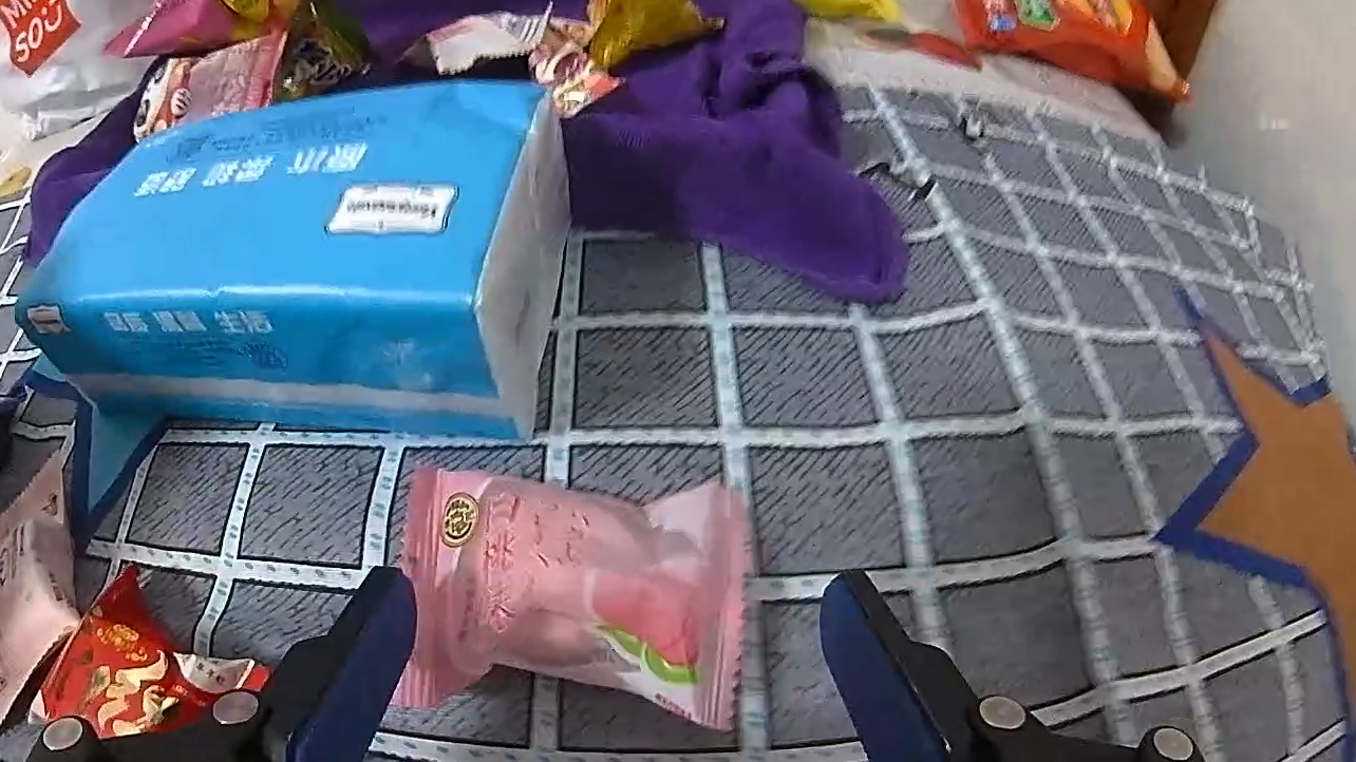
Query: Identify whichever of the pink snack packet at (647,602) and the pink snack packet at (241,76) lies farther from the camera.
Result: The pink snack packet at (241,76).
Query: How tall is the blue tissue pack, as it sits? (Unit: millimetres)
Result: Approx. 59 millimetres.
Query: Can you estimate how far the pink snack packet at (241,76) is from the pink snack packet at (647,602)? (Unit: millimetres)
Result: Approx. 255 millimetres.
